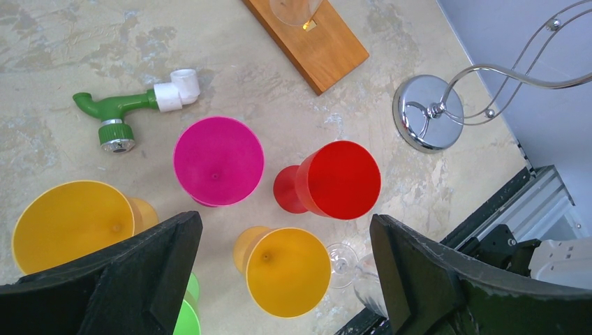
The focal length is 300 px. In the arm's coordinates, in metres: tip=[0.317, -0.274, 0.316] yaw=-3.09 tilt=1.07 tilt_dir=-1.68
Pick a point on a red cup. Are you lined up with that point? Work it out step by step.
Red cup: pixel (329, 186)
Spot straight below the gripper: (234, 227)
Gap right in the picture ≈ 0.110 m
Gap up in the picture ≈ 0.051 m
Picture right, in the arm's axes = (cos(yaw), sin(yaw)) = (cos(-3.09), sin(-3.09)) = (-0.999, -0.052)
Picture up, in the arm's axes = (-sin(yaw), cos(yaw)) = (0.052, -0.999)
Move = gap right * picture right + gap up * picture up = 0.110 * (-0.999, -0.052) + 0.051 * (0.052, -0.999) = (-0.107, -0.057) m
Target = tip + move = (0.317, -0.274) + (-0.107, -0.057) = (0.210, -0.331) m
Distance to move = sqrt((-0.107)^2 + (-0.057)^2) = 0.121 m
Lined up (within 0.02 m)? 0.121 >= 0.02, so no
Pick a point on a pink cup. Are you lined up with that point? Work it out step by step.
Pink cup: pixel (218, 160)
Spot straight below the gripper: (234, 227)
Gap right in the picture ≈ -0.029 m
Gap up in the picture ≈ 0.079 m
Picture right, in the arm's axes = (cos(yaw), sin(yaw)) = (cos(-3.09), sin(-3.09)) = (-0.999, -0.052)
Picture up, in the arm's axes = (-sin(yaw), cos(yaw)) = (0.052, -0.999)
Move = gap right * picture right + gap up * picture up = -0.029 * (-0.999, -0.052) + 0.079 * (0.052, -0.999) = (0.033, -0.077) m
Target = tip + move = (0.317, -0.274) + (0.033, -0.077) = (0.350, -0.351) m
Distance to move = sqrt(0.033^2 + (-0.077)^2) = 0.084 m
Lined up (within 0.02 m)? 0.084 >= 0.02, so no
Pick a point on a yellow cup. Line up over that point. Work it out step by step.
Yellow cup: pixel (81, 218)
Spot straight below the gripper: (234, 227)
Gap right in the picture ≈ -0.157 m
Gap up in the picture ≈ 0.006 m
Picture right, in the arm's axes = (cos(yaw), sin(yaw)) = (cos(-3.09), sin(-3.09)) = (-0.999, -0.052)
Picture up, in the arm's axes = (-sin(yaw), cos(yaw)) = (0.052, -0.999)
Move = gap right * picture right + gap up * picture up = -0.157 * (-0.999, -0.052) + 0.006 * (0.052, -0.999) = (0.157, 0.002) m
Target = tip + move = (0.317, -0.274) + (0.157, 0.002) = (0.474, -0.272) m
Distance to move = sqrt(0.157^2 + 0.002^2) = 0.157 m
Already lined up (within 0.02 m)? 0.157 >= 0.02, so no
